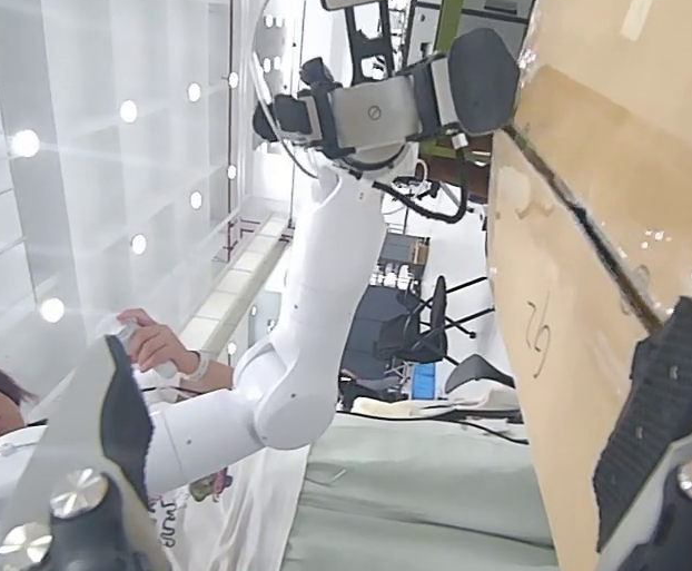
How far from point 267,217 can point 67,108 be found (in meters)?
2.591

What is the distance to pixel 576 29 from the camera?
0.231m

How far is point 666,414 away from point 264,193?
706.1 cm

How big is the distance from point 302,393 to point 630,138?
44.8 centimetres

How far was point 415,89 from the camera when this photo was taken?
0.345m

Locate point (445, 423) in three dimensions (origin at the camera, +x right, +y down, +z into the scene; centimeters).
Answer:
(15.5, 22.6, 84.4)

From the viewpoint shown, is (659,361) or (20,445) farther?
(20,445)

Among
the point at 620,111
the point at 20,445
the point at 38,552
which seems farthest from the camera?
the point at 20,445

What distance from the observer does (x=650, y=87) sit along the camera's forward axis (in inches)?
5.83

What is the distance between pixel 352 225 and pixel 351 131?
13.2 cm

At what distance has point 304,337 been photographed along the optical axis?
531mm

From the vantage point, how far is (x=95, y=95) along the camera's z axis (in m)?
5.208

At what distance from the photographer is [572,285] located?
0.191m

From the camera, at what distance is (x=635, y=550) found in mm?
66

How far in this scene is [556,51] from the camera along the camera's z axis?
25.8 cm

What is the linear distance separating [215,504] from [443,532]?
0.332 m

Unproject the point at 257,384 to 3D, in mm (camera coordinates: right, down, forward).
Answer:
(-95, 105, 563)

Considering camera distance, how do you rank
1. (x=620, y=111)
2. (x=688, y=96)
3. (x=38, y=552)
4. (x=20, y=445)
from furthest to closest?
(x=20, y=445) > (x=620, y=111) > (x=688, y=96) > (x=38, y=552)

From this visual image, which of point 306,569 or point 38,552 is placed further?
point 306,569

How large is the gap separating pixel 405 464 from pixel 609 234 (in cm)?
69.1

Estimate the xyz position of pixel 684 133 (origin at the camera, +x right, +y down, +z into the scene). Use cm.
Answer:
(8.4, -3.8, 12.5)

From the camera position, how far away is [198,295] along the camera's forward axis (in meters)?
6.662

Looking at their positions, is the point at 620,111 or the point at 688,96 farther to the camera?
the point at 620,111
